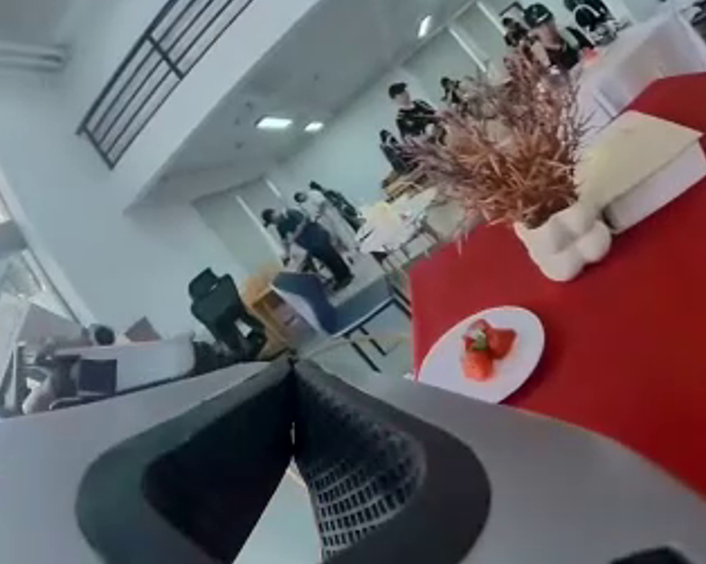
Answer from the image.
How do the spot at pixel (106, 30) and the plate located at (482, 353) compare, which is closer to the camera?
Of the plate located at (482, 353) and the spot at pixel (106, 30), the one nearer the lens is the plate located at (482, 353).
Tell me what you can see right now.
My gripper is in front of a red-covered table with a white plate of red food and a vase of dried plants, and people are standing in the bright room behind it.
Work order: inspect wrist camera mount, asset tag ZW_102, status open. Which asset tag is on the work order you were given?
The asset tag on the work order is ZW_102.
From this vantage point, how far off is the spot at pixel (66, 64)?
From the look of it, the spot at pixel (66, 64) is 2.65 m from the camera.
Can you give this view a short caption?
Gripper near a red-covered table
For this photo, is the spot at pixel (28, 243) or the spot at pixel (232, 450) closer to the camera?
Between the spot at pixel (28, 243) and the spot at pixel (232, 450), the one that comes first in depth is the spot at pixel (232, 450).
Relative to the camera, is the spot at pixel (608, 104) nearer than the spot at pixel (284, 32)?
Yes.
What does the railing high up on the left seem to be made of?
Dark-painted metal
